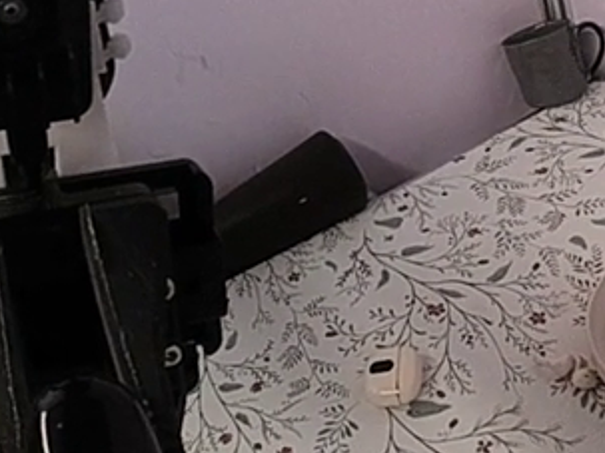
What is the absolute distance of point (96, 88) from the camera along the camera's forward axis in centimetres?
16.4

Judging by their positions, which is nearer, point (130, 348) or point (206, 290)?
point (130, 348)

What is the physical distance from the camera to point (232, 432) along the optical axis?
534 millimetres

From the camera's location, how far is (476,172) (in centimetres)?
72.6

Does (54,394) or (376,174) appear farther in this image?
(376,174)

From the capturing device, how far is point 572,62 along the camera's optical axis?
0.755m

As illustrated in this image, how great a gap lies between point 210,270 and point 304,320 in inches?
16.60

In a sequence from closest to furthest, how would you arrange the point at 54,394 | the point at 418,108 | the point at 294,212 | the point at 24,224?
the point at 54,394, the point at 24,224, the point at 294,212, the point at 418,108

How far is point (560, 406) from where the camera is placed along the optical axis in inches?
17.65

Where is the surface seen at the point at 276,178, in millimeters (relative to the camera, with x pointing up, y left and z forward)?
(50, 27, 714)

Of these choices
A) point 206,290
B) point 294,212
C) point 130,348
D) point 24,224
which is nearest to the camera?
point 130,348

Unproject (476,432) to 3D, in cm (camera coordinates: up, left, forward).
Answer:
(-14.5, -12.4, 45.8)

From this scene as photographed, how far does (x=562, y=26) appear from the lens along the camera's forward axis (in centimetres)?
75.1

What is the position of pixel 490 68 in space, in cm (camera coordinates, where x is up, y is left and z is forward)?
(19.6, -23.8, 82.2)

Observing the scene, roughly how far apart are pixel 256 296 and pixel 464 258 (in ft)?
0.681

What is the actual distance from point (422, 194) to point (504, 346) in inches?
9.79

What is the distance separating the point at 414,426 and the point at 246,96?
39.9 centimetres

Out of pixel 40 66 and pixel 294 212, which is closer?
pixel 40 66

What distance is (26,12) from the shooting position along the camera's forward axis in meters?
0.133

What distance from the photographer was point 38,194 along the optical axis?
0.564 ft

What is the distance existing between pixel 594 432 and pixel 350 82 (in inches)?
18.75

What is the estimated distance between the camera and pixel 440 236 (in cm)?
65.5

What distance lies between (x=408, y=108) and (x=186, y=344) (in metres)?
0.650
